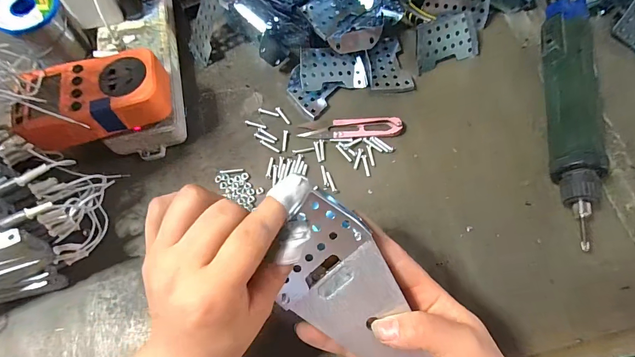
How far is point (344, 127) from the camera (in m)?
0.333
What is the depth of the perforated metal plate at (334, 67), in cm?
34.7
